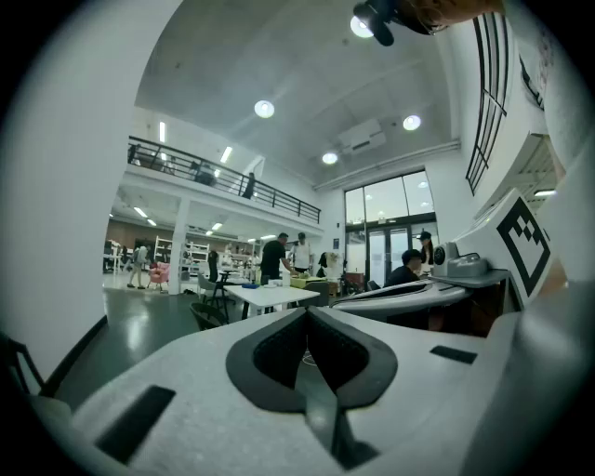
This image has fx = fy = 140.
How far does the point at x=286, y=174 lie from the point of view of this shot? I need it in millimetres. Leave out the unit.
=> 5830
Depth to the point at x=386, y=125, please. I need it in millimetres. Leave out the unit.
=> 3506
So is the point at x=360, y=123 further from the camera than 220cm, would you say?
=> yes
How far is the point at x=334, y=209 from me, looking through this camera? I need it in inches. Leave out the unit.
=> 254.8
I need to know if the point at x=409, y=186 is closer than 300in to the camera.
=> yes
